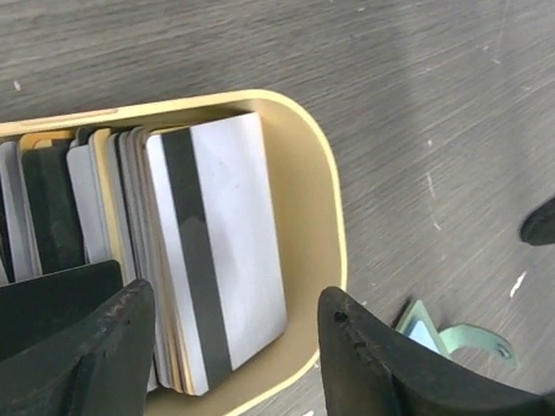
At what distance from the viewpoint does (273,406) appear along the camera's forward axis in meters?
0.241

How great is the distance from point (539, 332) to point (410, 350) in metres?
0.412

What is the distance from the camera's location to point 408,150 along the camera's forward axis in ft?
0.982

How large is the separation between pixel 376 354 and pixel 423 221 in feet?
0.777

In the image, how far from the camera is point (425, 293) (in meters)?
0.322

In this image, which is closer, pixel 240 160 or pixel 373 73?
pixel 240 160

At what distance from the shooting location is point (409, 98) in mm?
297

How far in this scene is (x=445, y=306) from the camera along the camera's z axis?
1.117 ft

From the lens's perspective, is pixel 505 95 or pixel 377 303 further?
pixel 505 95

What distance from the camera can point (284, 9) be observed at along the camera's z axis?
0.755 feet

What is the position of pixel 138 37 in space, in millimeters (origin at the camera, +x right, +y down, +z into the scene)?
(-49, -60, 184)

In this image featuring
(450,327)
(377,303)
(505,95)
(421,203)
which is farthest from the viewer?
(505,95)

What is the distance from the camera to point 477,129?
0.351 m

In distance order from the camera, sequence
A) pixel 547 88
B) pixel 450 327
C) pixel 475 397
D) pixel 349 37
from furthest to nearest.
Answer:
pixel 547 88, pixel 450 327, pixel 349 37, pixel 475 397

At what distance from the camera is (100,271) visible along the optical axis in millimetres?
154

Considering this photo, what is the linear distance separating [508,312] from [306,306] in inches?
10.17

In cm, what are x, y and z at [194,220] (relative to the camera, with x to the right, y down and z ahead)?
(-2.7, 0.4, 16.7)

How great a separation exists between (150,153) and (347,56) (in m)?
0.141

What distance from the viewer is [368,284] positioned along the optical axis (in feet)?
0.929

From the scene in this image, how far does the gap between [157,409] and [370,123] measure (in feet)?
0.577

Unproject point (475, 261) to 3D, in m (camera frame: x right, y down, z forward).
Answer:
(0.133, 0.037, 0.363)

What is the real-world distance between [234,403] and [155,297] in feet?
0.145

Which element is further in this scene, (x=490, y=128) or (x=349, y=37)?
(x=490, y=128)
